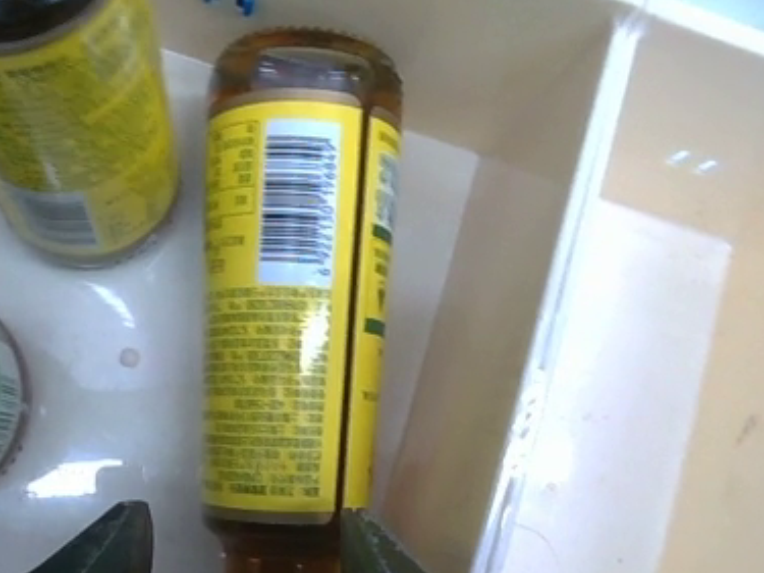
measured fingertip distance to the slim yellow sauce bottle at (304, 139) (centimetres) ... 7
